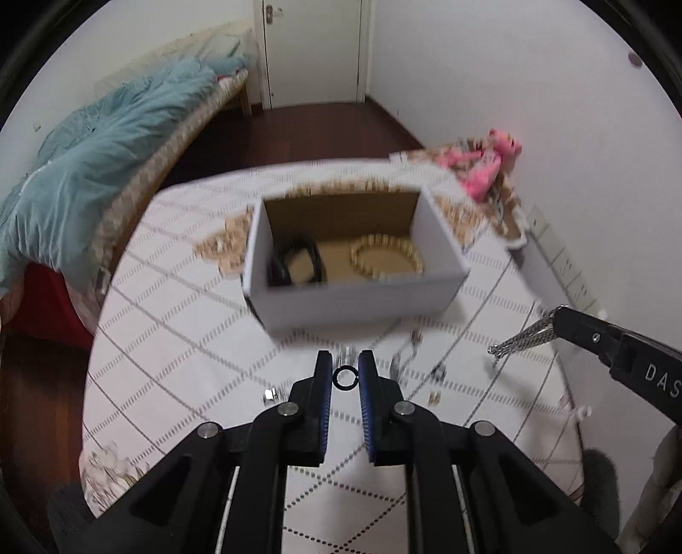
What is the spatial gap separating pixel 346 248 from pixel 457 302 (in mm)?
140

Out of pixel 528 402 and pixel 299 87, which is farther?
pixel 299 87

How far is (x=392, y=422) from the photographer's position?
7.0 cm

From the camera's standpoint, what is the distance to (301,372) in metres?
0.222

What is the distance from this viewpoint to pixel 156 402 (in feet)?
0.628

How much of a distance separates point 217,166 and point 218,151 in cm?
23.3

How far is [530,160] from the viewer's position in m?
0.582

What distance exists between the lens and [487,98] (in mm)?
657

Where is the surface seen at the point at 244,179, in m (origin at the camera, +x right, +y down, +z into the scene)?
(-0.167, -0.187, 0.393)

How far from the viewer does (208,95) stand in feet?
2.680

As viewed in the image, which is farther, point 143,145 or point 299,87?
point 299,87

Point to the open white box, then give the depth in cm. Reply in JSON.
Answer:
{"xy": [356, 273], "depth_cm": 28.2}

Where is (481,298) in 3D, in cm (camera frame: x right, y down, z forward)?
(15.8, 0.9, 27.0)

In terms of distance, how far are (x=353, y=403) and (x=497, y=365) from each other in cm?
15.0

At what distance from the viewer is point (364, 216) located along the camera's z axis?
286 mm

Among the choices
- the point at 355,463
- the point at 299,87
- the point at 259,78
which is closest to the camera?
the point at 355,463

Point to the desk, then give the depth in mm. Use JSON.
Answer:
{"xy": [179, 341], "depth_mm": 231}

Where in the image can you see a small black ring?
(344, 377)

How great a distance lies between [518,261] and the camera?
75.1 cm

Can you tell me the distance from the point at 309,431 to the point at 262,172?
0.436m
